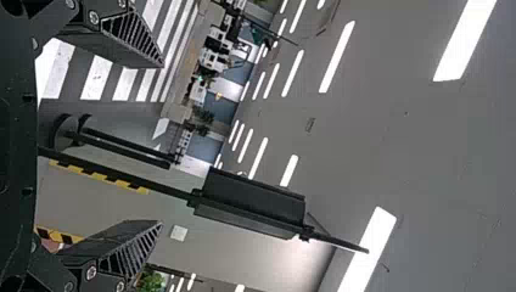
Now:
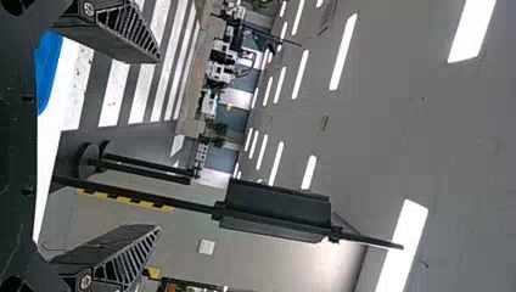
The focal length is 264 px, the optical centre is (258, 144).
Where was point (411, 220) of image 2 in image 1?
[379, 228]
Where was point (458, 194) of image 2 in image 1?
[425, 206]
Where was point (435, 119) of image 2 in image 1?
[414, 134]
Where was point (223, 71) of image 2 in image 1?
[216, 59]
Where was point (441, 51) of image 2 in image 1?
[427, 70]
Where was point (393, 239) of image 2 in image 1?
[360, 242]
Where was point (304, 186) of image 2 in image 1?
[283, 184]
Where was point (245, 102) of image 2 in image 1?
[234, 94]
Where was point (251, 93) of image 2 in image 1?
[242, 85]
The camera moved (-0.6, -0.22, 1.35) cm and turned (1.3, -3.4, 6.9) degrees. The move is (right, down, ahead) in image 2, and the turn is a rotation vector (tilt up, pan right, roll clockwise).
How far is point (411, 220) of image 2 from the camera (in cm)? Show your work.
Same point in image 1: (379, 228)
Lens distortion: small
With the camera's turn undone = (379, 228) rotated by (-1.3, 3.4, -6.9) degrees = (409, 221)
Parallax in x = 409 - 411 = -2 px, too small to triangulate
Depth ~ 209.6 cm
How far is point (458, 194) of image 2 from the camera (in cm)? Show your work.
Same point in image 1: (425, 206)
Lens distortion: small
With the camera's turn undone = (425, 206) rotated by (-1.3, 3.4, -6.9) degrees = (456, 193)
Parallax in x = 456 - 458 = -2 px, too small to triangulate
Depth ~ 178.3 cm
